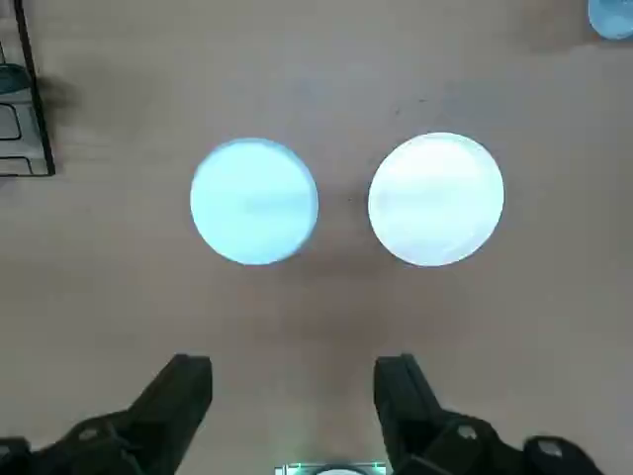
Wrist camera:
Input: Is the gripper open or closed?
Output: It is open.
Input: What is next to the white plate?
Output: The light blue plate is next to the white plate.
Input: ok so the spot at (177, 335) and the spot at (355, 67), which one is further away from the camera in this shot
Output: the spot at (177, 335)
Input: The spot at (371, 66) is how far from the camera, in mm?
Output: 494 mm
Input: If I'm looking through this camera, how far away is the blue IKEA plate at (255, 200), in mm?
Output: 514 mm
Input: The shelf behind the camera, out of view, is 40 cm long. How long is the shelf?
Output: The shelf is 40 cm long.
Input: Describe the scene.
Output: Two round plates, one light blue and one white, lie side by side on a plain greyish-brown surface. Part of a black wire rack shows at the upper left, and part of a blue object shows at the top right. Two dark gripper fingers reach in from the bottom.
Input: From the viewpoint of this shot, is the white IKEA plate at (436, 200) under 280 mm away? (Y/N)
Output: N
